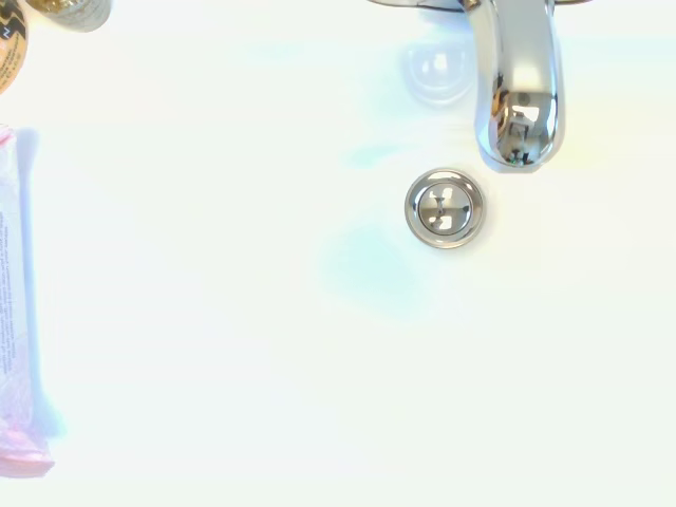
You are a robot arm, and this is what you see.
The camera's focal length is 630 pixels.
If I'm looking through this camera, how far away is the drain @ 446,207?
A) 9.9 inches
B) 3.0 inches
C) 5.5 inches
D) 18.0 inches
D

Estimate how far from the lens pixel 237,212 is.
A) 18.6 inches
B) 40.8 inches
A

Give an estimate of the distance between pixel 249,270 and the drain @ 446,207.
A) 6.0 inches
B) 3.8 inches
A

Q: distance between pixel 237,212 and pixel 365,491?
A) 4.1 inches
B) 18.6 inches
C) 8.7 inches
C

Find the real distance, not the image one, between pixel 447,82 and pixel 396,81.
A) 2.9 inches
B) 5.8 inches
C) 1.5 inches
C

How far away from the viewer does pixel 300,237 sit?
A) 10.2 inches
B) 18.4 inches
B

Measure pixel 332,20 to pixel 300,237, straight line.
A) 6.4 inches
B) 3.2 inches
C) 26.3 inches
D) 13.0 inches
A

Could you estimate how far pixel 396,81 is from the camera?
A) 18.5 inches
B) 9.9 inches
A

